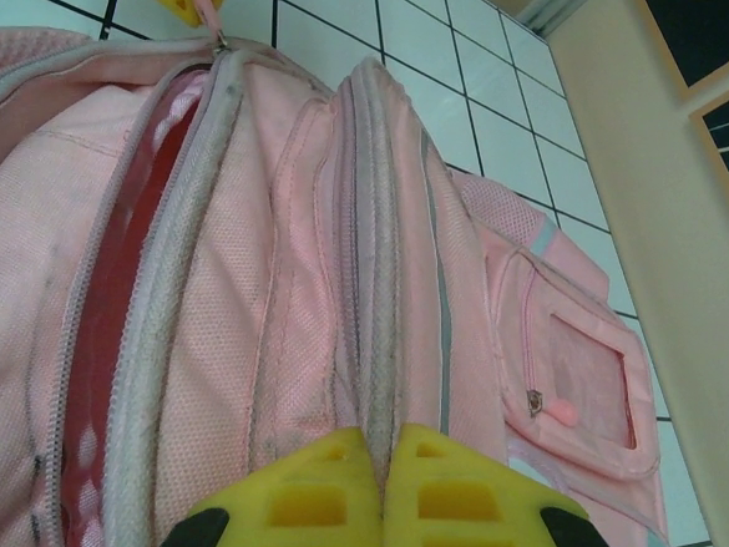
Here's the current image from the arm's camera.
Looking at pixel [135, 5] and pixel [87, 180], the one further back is pixel [135, 5].
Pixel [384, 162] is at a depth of 0.129 meters.
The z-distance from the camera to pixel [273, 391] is 0.119 meters.
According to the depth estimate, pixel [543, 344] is 0.314 meters from the camera.
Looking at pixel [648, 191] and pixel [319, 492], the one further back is pixel [648, 191].
